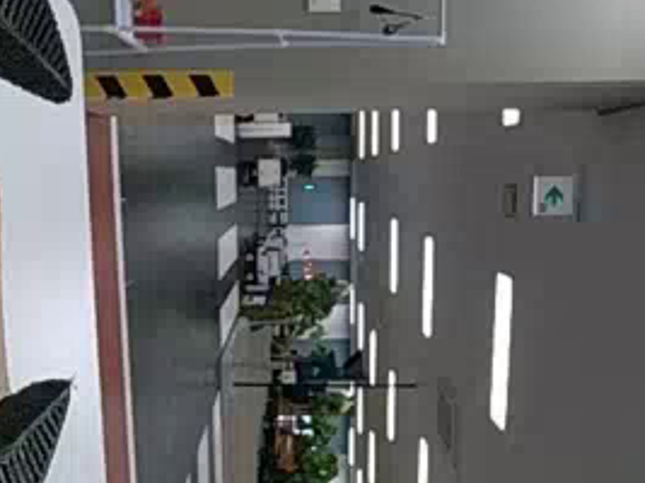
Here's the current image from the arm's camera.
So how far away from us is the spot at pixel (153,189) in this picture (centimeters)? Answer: 378.6cm.
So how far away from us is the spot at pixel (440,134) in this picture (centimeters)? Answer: 618.9cm.
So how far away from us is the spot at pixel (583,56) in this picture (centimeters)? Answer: 208.4cm.
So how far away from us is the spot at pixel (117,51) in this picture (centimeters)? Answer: 198.5cm.
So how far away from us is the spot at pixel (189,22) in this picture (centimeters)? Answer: 202.1cm.
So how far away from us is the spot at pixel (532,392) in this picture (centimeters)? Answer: 382.8cm.
